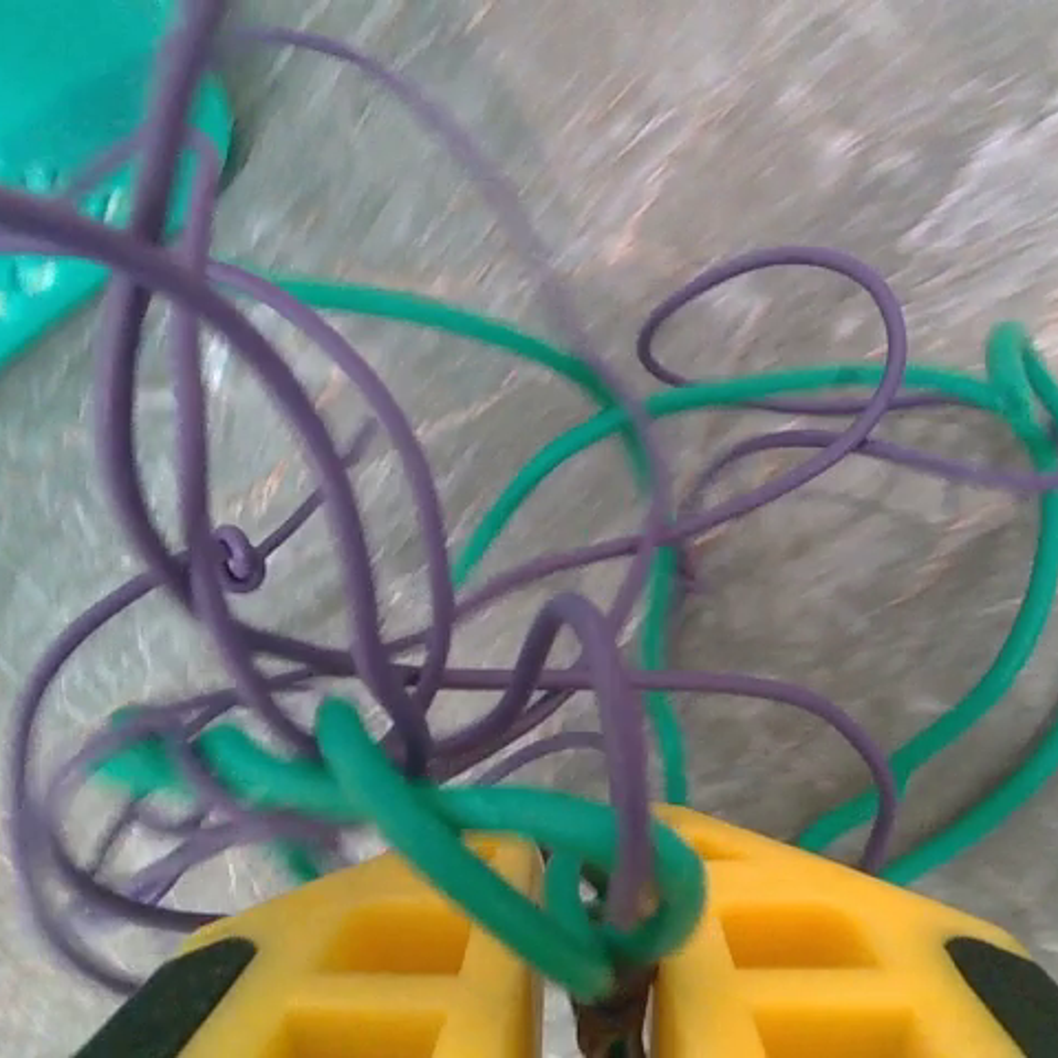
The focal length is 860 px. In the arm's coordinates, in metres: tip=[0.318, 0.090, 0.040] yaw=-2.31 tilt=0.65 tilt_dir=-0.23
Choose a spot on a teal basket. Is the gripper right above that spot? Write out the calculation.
Teal basket: pixel (7, 93)
Where the gripper would land: (676, 791)
Gap right in the picture ≈ -0.074 m
Gap up in the picture ≈ 0.091 m
Picture right, in the arm's axes = (cos(yaw), sin(yaw)) = (cos(-2.31), sin(-2.31)) = (-0.674, -0.739)
Picture up, in the arm's axes = (-sin(yaw), cos(yaw)) = (0.739, -0.674)
Move = gap right × picture right + gap up × picture up = -0.074 × (-0.674, -0.739) + 0.091 × (0.739, -0.674) = (0.117, -0.007) m
Goal = tip + move = (0.318, 0.090) + (0.117, -0.007) = (0.435, 0.083) m
Length of the move = √(0.117² + (-0.007)²) = 0.117 m
Lined up (within 0.02 m)? 0.117 ≥ 0.02, so no
